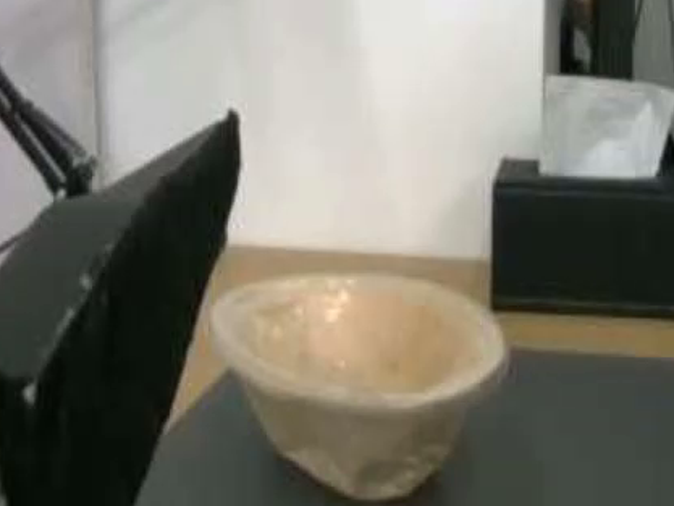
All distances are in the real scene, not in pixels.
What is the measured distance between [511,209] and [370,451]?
323 mm

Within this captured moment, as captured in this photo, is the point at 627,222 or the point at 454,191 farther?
the point at 454,191

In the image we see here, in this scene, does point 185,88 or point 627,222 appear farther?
point 185,88

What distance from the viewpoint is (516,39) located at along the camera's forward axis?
0.833 metres

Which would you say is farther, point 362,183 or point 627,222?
point 362,183

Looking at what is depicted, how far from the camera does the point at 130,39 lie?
97.6 cm

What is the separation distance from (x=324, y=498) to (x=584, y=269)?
0.334 meters

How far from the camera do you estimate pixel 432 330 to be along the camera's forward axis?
523mm

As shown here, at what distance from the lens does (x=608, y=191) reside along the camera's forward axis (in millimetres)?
690

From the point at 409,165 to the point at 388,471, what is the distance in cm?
47.1

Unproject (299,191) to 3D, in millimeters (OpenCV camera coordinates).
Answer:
(-39, -54, 936)

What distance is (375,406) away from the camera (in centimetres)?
41.0

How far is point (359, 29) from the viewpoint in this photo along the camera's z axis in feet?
2.910

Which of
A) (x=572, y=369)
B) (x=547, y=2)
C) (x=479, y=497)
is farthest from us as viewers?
(x=547, y=2)

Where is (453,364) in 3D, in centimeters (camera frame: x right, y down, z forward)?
(7.4, 5.2, 49.2)

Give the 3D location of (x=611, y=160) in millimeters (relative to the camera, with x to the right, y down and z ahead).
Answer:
(266, -66, 729)

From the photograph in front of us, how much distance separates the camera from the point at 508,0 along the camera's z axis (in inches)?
32.66

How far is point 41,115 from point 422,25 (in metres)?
0.391

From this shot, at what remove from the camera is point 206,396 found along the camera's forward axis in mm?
609

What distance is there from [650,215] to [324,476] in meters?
0.371

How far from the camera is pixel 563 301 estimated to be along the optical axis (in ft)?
2.333

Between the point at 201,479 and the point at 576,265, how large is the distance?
1.208ft

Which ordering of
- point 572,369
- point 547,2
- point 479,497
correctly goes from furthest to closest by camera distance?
point 547,2 → point 572,369 → point 479,497
